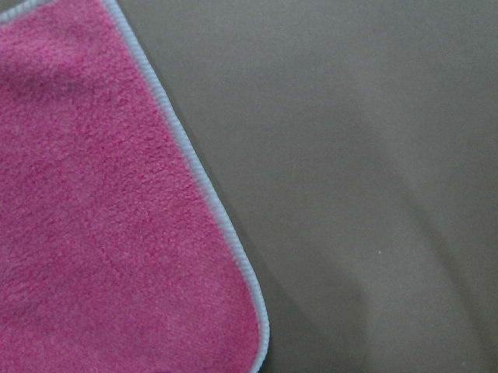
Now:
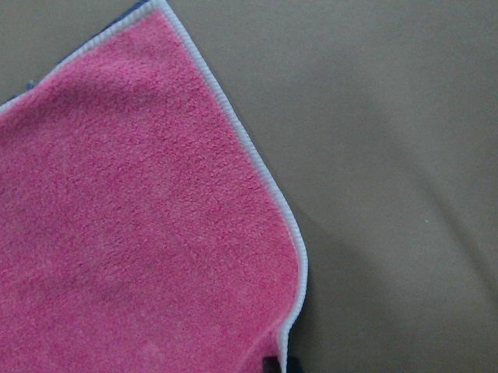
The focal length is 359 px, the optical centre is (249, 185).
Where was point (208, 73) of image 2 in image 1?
[145, 63]
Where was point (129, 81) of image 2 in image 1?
[49, 65]
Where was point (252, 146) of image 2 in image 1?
[192, 150]
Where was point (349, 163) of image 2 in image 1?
[300, 176]
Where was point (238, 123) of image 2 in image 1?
[177, 122]
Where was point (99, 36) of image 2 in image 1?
[15, 8]
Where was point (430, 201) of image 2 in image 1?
[385, 223]
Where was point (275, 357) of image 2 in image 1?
out of view
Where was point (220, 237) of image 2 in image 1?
[149, 254]
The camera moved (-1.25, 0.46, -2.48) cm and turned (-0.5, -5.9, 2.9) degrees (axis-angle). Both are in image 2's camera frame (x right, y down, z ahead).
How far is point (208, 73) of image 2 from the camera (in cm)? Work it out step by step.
Match in image 1: (145, 63)
Lens distortion: small
Corrected for the turn = (145, 63) rotated by (0.5, 5.9, -2.9) degrees = (178, 67)
Shift in x = 178 - 208 = -30 px
Pixels from centre = 178 - 249 = -71 px
Depth = (focal length * move right - pixels from centre * move ahead) / shift = (359 * (-1.25) - (-71) * (-2.48)) / (-30) = (-448.75 - 176.08) / (-30) = -624.83 / (-30) = 20.8 cm
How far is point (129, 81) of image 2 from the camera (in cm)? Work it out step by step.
Match in image 1: (49, 65)
Lens distortion: small
Corrected for the turn = (49, 65) rotated by (0.5, 5.9, -2.9) degrees = (89, 77)
Shift in x = 89 - 129 = -40 px
Pixels from centre = 89 - 249 = -160 px
Depth = (focal length * move right - pixels from centre * move ahead) / shift = (359 * (-1.25) - (-160) * (-2.48)) / (-40) = (-448.75 - 396.8) / (-40) = -845.55 / (-40) = 21.1 cm
